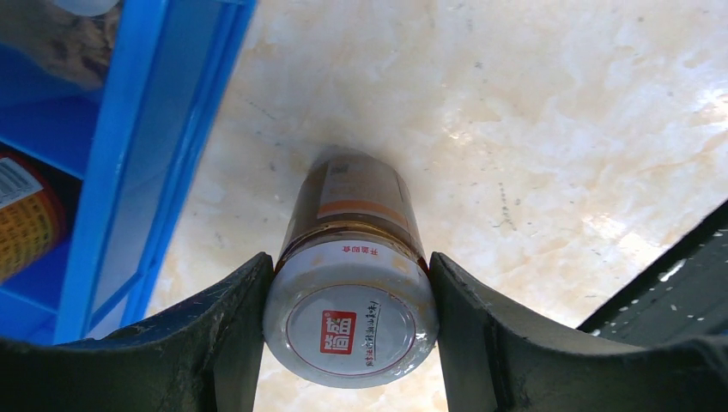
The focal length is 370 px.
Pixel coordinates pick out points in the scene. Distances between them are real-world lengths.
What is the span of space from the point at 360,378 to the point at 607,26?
18.5 centimetres

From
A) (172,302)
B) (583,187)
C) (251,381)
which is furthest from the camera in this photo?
(172,302)

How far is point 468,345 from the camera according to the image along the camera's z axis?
97mm

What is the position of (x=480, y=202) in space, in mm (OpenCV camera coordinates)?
(65, -4, 209)

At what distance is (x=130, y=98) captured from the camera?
10.8 centimetres

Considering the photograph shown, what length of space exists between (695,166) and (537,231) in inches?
3.30

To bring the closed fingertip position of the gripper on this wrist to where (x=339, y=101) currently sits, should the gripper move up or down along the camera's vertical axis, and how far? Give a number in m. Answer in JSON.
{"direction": "up", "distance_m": 0.075}

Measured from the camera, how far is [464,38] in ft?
0.565

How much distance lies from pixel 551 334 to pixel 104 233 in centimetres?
14.3

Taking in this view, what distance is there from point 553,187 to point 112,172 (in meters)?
0.202

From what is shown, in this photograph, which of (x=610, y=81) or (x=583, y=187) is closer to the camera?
(x=610, y=81)

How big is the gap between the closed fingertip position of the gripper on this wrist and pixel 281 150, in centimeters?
8.5

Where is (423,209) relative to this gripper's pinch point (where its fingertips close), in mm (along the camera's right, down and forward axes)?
(38, -20, 64)

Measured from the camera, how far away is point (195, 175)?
21.2 centimetres

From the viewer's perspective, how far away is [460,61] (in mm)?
177

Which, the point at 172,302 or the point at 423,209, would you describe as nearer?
the point at 423,209

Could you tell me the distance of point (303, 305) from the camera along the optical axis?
120 millimetres

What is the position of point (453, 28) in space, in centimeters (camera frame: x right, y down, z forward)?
(4.1, -8.3, 17.1)

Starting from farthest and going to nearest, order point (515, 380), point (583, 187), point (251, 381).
point (583, 187) > point (251, 381) > point (515, 380)

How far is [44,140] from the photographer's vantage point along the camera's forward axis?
0.486 feet

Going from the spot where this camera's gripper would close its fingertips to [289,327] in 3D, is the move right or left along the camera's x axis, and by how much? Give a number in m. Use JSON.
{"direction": "left", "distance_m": 0.021}

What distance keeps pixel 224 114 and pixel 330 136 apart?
57mm

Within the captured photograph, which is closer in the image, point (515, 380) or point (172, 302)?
point (515, 380)

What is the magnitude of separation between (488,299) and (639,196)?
0.161 metres

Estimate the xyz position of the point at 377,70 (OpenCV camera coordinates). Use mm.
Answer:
(6, -67, 181)

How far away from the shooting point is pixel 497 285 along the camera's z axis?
233 mm

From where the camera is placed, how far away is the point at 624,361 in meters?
0.044
